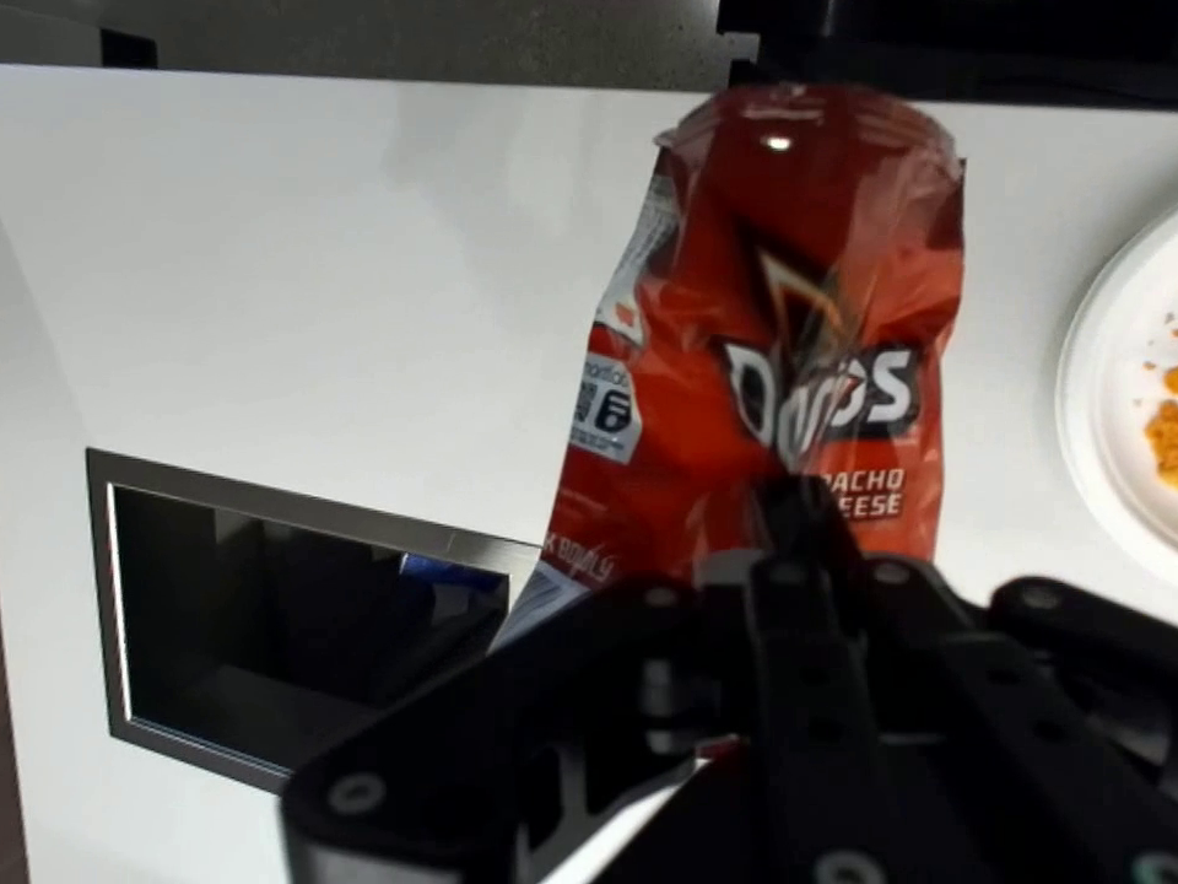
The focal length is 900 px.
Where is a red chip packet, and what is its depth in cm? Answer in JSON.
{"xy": [784, 292], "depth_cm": 15.5}
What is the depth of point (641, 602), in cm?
11.8
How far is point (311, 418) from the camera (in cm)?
45.3
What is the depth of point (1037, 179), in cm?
31.2
